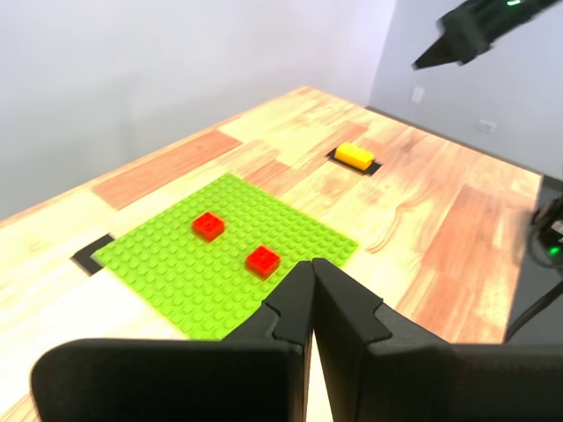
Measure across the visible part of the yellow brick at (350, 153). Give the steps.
True size ≈ 6.8 cm
Edge pixels: (338, 148), (371, 163)
Apparent size = sqrt((371 - 338)^2 + (163 - 148)^2) = 36 px
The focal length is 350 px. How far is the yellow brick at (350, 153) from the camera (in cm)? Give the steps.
Depth = focal length * true size / apparent size = 350 * 6.8 / 36 = 66.1 cm
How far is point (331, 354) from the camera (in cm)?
8.0
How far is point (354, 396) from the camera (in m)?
0.065
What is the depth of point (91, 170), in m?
1.114
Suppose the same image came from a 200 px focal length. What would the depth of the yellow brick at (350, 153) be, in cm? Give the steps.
Depth = focal length * true size / apparent size = 200 * 6.8 / 36 = 37.8 cm
